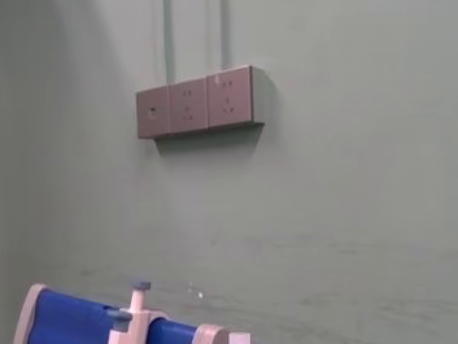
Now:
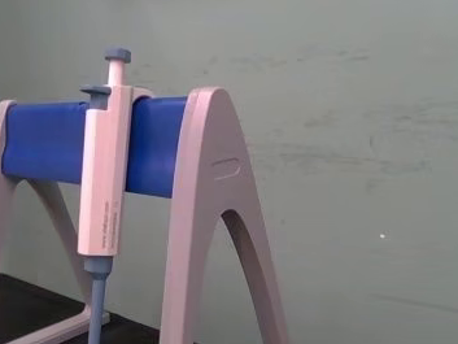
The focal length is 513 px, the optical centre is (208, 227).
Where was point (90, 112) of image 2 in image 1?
[113, 333]
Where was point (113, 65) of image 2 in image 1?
[135, 293]
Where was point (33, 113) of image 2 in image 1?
[61, 304]
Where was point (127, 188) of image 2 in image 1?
out of view
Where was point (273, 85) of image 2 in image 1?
[272, 263]
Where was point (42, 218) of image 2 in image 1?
out of view
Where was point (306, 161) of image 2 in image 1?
[300, 335]
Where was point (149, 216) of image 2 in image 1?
out of view
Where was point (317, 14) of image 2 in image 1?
[312, 210]
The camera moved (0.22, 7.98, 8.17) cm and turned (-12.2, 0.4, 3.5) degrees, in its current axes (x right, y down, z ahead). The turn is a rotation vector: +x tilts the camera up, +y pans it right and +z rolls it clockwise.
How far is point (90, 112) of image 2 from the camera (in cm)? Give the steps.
Match in image 1: (113, 333)
Lens distortion: small
With the camera's turn undone = (113, 333) rotated by (12.2, -0.4, -3.5) degrees = (115, 228)
Disparity in y = 228 - 112 = 116 px
Pixels from centre = 228 - 227 = 1 px
Depth = (focal length * move down - pixels from centre * move ahead) / disparity = (513 * 7.98 - 1 * 8.17) / 116 = (4093.74 - 8.17) / 116 = 4085.57 / 116 = 35.2 cm
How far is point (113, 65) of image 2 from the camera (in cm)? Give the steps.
Match in image 1: (135, 293)
Lens distortion: small
With the camera's turn undone = (135, 293) rotated by (12.2, -0.4, -3.5) degrees = (133, 188)
Disparity in y = 188 - 65 = 123 px
Pixels from centre = 188 - 227 = -39 px
Depth = (focal length * move down - pixels from centre * move ahead) / disparity = (513 * 7.98 - (-39) * 8.17) / 123 = (4093.74 - (-318.63)) / 123 = 4412.37 / 123 = 35.9 cm
